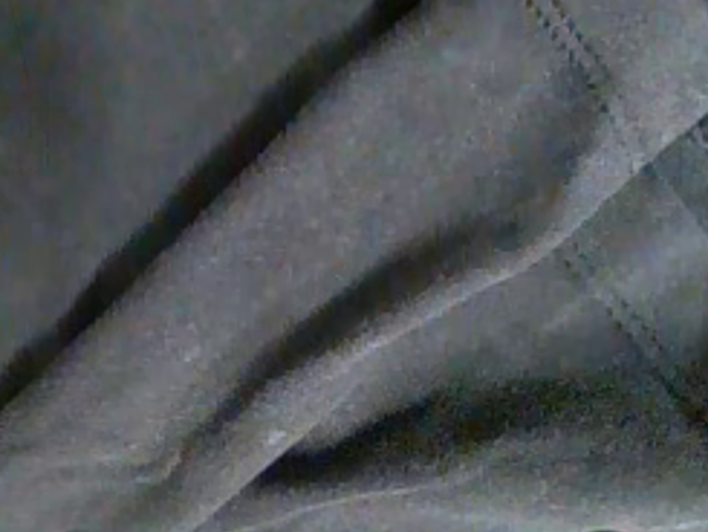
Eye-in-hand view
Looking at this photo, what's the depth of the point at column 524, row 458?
About 21 cm.

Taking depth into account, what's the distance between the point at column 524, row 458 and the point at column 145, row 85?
About 11 cm.

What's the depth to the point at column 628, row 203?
About 20 cm.

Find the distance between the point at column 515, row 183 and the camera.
About 19 cm.

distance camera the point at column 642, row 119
About 19 cm.

